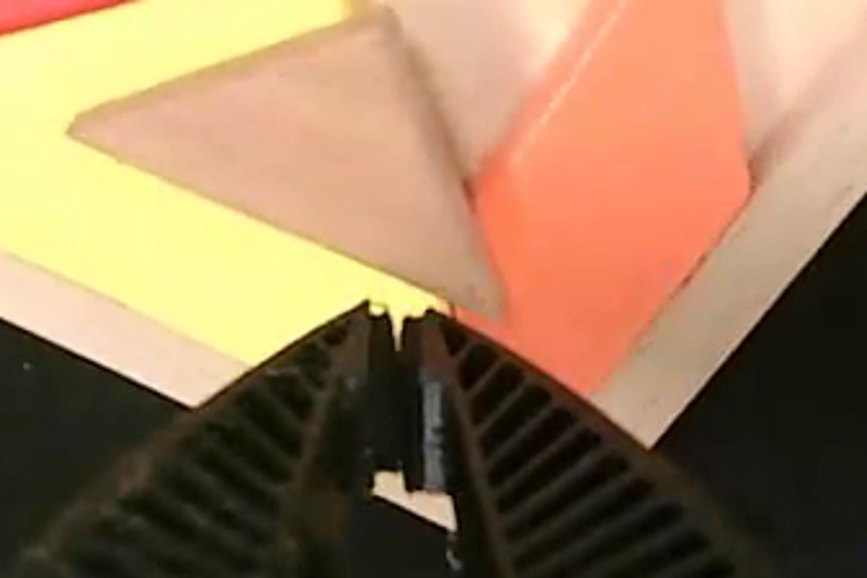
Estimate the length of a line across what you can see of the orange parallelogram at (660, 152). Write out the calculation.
Actual size ≈ 2.6 cm
Endpoints: (546, 73), (739, 207)
Size in the image = √((739 - 546)² + (207 - 73)²) = 235 px
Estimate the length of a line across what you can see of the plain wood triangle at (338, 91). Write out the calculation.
Actual size ≈ 2.6 cm
Endpoints: (280, 227), (373, 11)
Size in the image = √((373 - 280)² + (227 - 11)²) = 235 px
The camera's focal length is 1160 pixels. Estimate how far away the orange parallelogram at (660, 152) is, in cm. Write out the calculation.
Depth = focal length · actual size / size in the image = 1160 · 2.6 / 235 = 12.8 cm
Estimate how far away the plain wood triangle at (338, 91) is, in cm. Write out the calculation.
Depth = focal length · actual size / size in the image = 1160 · 2.6 / 235 = 12.8 cm
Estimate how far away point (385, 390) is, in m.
0.12
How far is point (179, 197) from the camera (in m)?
0.13
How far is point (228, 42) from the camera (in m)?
0.12
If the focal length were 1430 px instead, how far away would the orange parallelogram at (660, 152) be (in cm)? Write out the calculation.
Depth = focal length · actual size / size in the image = 1430 · 2.6 / 235 = 15.8 cm
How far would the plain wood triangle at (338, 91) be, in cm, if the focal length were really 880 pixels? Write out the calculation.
Depth = focal length · actual size / size in the image = 880 · 2.6 / 235 = 9.7 cm
